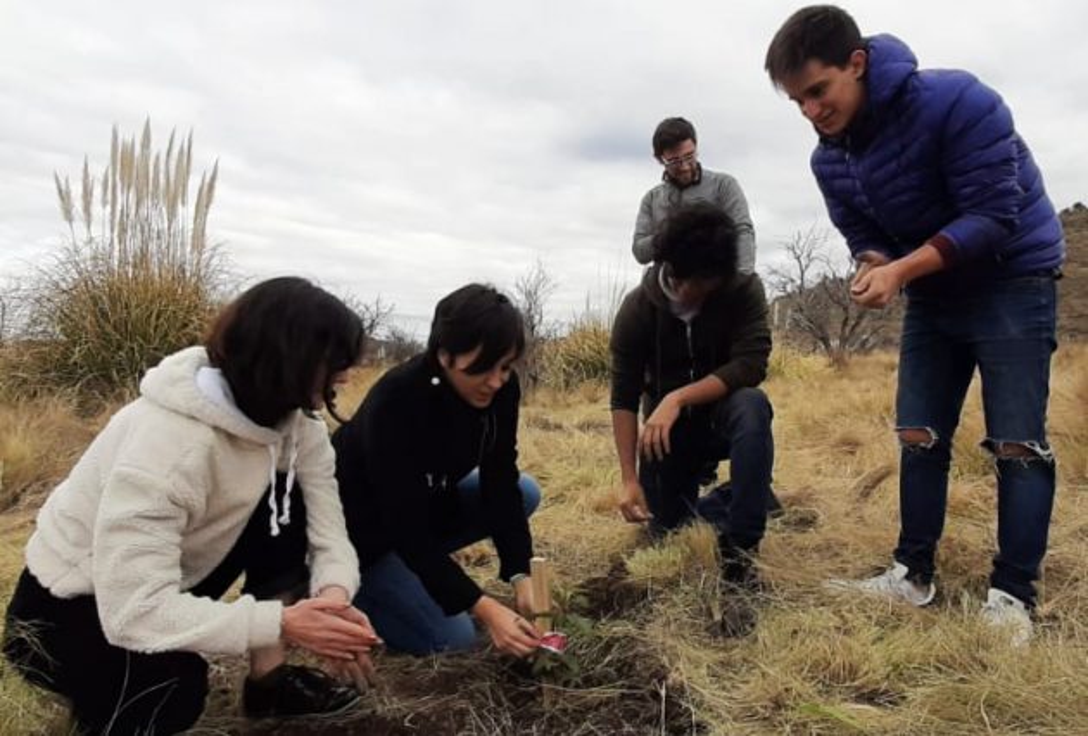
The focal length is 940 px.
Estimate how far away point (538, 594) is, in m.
2.250
